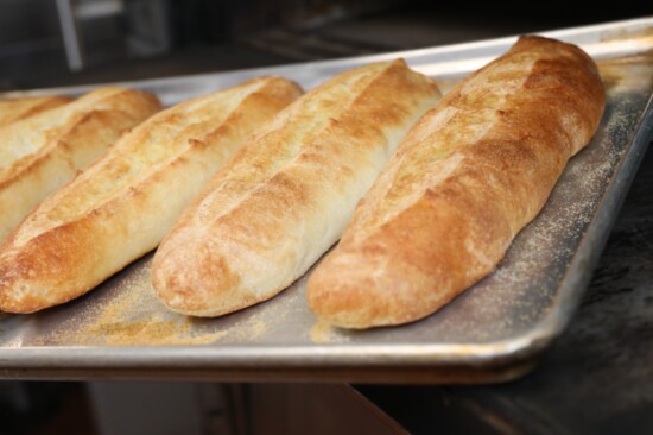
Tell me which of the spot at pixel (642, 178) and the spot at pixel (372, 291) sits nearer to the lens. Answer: The spot at pixel (372, 291), by the look of it.
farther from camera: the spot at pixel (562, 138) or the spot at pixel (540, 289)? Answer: My answer is the spot at pixel (562, 138).
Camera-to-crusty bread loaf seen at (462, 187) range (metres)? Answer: 0.840m or so.
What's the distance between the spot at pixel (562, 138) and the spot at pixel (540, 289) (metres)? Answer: I'd say 0.190m.
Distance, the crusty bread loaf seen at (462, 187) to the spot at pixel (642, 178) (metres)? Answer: Approximately 0.224m.
